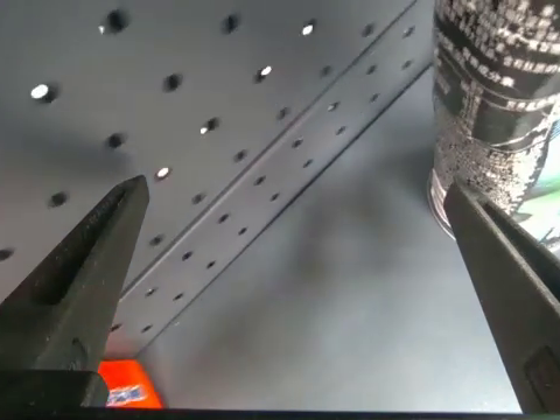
### Check whether the distance from the camera to the spot at pixel <313, 342> exceeds 400 millimeters. Reply YES or NO.
NO.

### If I drew a straight line from the spot at pixel <75, 330> to the spot at pixel <313, 342>, how long would it be?
About 129 millimeters.

### The spot at pixel <195, 97> — depth?
About 126 millimeters.

### Please compare the spot at pixel <239, 43> and the spot at pixel <75, 330> and say which is nearer to the camera.
The spot at pixel <75, 330>.

### Tell me: the spot at pixel <489, 54> or the spot at pixel <310, 135>, which is nearer the camera?
The spot at pixel <489, 54>.

### how far away is the spot at pixel <359, 183> from the camera in this shot
About 204 millimeters.

